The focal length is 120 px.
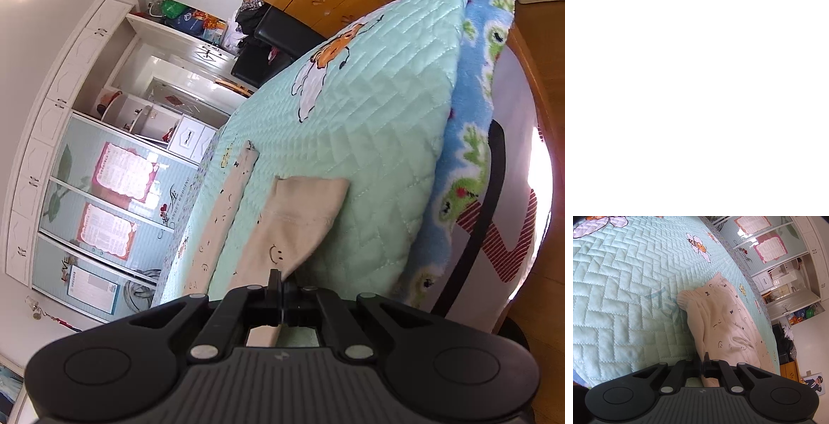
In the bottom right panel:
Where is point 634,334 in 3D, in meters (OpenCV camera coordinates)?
(-0.067, 0.008, 0.105)

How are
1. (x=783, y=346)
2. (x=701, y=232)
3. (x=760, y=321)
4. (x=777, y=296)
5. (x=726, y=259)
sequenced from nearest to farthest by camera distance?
(x=701, y=232)
(x=726, y=259)
(x=760, y=321)
(x=783, y=346)
(x=777, y=296)

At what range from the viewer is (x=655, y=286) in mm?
148

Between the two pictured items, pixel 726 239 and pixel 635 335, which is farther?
pixel 726 239

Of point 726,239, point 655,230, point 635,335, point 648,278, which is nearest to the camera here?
point 635,335

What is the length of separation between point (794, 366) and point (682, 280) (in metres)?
1.709

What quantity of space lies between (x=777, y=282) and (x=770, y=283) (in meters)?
2.461

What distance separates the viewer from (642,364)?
3.98 inches

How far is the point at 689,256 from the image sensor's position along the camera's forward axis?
0.253 meters

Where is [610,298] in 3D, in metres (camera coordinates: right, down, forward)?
(-0.094, -0.029, 0.093)

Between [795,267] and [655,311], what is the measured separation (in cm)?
325.7

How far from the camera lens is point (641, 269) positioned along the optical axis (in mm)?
134

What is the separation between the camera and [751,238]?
5.650ft

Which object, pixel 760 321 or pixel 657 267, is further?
pixel 760 321

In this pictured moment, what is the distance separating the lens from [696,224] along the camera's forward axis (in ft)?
1.564

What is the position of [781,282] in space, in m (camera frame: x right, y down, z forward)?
(3.192, -1.784, 3.793)

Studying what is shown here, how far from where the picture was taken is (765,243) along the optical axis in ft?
5.472

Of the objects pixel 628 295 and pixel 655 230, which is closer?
pixel 628 295

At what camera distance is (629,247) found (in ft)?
0.411

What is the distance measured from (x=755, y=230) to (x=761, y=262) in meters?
0.694

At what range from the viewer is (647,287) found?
13.7 cm

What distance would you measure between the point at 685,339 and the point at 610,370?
0.337 ft

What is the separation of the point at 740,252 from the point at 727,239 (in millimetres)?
383
